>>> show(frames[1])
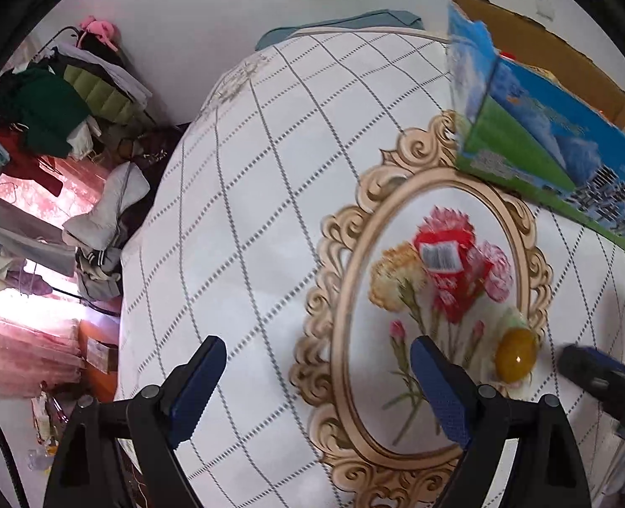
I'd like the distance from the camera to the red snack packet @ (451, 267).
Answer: ~16.6 centimeters.
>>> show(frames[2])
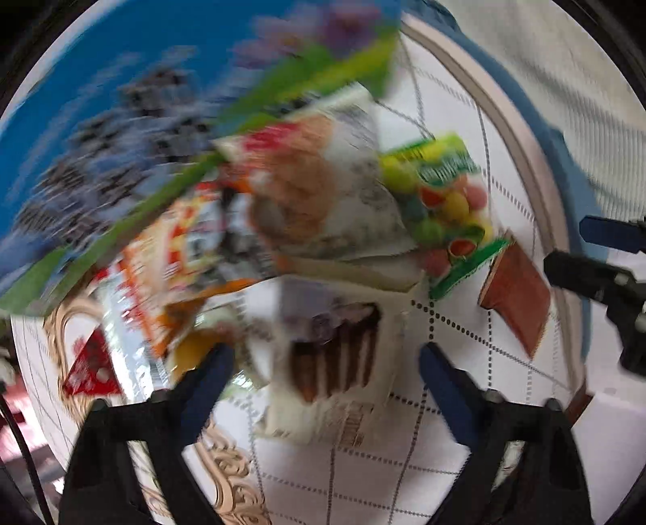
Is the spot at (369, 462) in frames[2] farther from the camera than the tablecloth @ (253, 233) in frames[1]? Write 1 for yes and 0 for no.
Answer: 0
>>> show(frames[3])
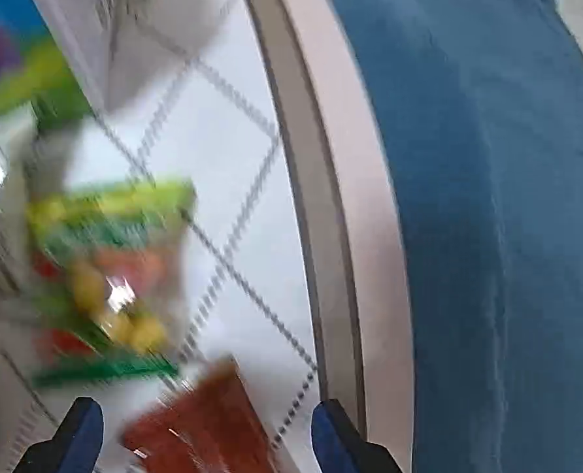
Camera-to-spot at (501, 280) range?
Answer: ~19.7 centimeters.
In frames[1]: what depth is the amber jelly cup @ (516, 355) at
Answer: ~13.6 centimeters.
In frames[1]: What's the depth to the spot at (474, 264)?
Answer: ~16.2 centimeters.
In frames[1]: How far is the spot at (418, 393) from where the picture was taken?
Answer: ~15.2 centimeters.
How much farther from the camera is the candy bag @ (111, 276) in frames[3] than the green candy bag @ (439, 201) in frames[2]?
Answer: 5.1 centimeters.
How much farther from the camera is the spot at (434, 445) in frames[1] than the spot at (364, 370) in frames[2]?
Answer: 2.4 centimeters.
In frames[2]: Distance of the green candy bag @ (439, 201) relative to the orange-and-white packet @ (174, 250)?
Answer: ~14.1 centimeters.
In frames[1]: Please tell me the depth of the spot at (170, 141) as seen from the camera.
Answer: ~152.9 centimeters.
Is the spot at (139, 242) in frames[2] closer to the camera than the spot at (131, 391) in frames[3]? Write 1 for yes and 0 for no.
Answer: 1
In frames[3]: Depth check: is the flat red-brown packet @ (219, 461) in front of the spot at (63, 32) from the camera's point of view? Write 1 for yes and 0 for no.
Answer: 0
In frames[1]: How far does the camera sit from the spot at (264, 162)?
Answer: ~21.5 centimeters.
